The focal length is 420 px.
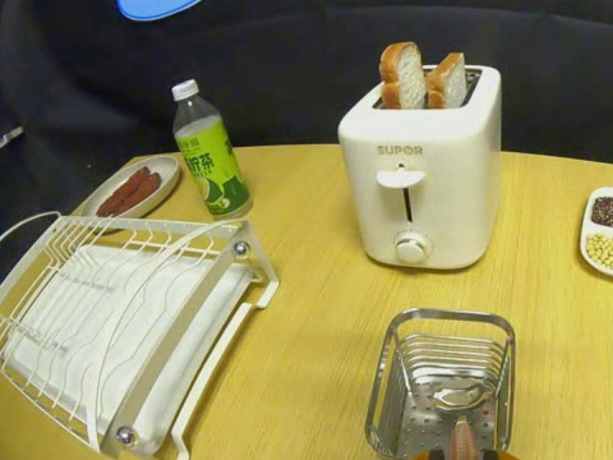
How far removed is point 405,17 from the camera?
0.544m

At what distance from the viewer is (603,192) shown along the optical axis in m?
0.380

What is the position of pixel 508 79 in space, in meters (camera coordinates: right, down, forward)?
(0.275, -0.272, 0.543)

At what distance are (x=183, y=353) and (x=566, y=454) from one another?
1.075 ft

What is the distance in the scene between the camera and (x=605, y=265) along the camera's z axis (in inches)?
11.84

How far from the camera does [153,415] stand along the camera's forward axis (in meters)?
0.316

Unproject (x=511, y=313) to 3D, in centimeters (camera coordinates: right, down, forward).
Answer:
(16.5, 7.7, 30.3)

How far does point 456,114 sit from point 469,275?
6.50 inches

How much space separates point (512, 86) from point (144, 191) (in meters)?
0.606

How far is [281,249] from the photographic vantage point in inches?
18.34

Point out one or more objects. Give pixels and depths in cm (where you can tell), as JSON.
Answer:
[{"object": "wire basket", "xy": [442, 387]}, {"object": "white toaster", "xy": [420, 176], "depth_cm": 29.9}, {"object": "upright plastic bottle", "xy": [211, 152], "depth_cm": 48.4}, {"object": "white wire dish rack", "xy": [120, 323]}, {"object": "spoon", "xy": [460, 445]}, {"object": "small oval dish", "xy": [137, 189], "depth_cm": 69.2}]

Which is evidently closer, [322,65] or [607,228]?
[607,228]

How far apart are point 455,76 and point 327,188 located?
24.6 centimetres

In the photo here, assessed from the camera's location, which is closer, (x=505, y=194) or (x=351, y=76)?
(x=505, y=194)

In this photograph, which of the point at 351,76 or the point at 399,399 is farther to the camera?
the point at 351,76

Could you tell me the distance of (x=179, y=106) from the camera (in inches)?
18.21

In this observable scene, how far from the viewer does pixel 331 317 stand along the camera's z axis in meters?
0.359

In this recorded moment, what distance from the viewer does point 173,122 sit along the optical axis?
0.854 meters
